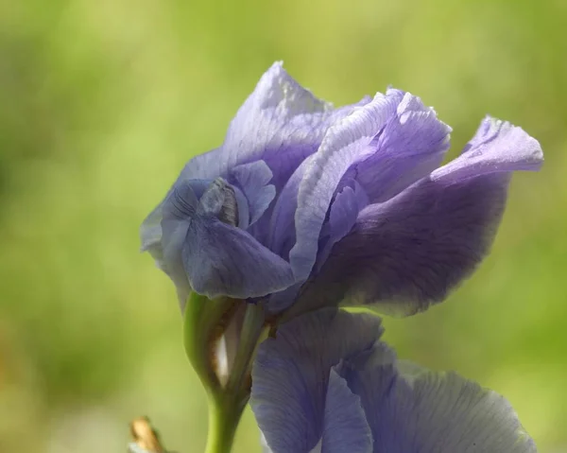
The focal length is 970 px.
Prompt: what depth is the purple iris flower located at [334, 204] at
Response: 19.1 cm.

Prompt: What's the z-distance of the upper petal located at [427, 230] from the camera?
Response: 20.8 cm.

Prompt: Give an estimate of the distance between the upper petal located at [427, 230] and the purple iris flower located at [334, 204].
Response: 2.8 cm.

